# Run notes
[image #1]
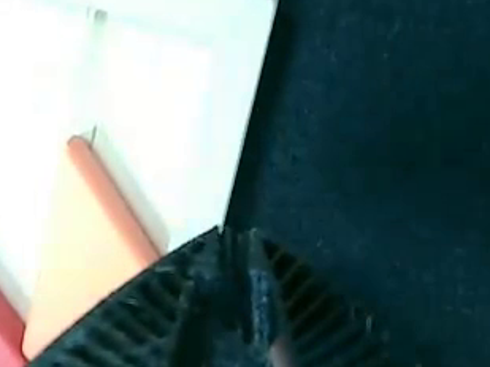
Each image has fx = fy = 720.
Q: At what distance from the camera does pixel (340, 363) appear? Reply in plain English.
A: Roughly 0.099 m from the viewpoint.
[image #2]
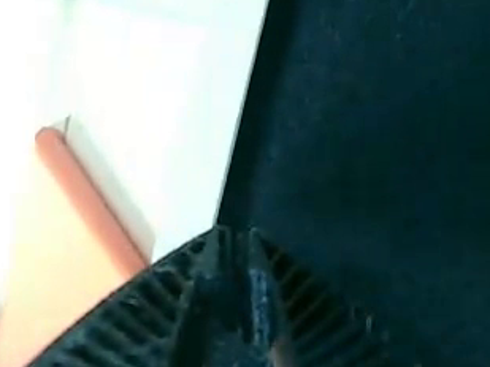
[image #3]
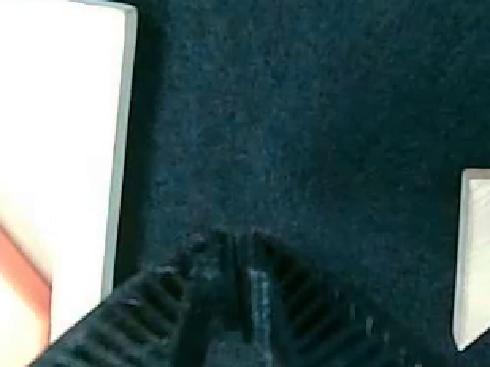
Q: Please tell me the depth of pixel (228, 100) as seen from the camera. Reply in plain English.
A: Roughly 0.136 m.
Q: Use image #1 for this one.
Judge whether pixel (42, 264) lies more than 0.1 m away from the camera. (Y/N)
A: Y.
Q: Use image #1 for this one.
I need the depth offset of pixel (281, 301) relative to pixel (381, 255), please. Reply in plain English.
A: -0.042 m, approximately.
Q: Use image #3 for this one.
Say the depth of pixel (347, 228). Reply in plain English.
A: Roughly 0.142 m.
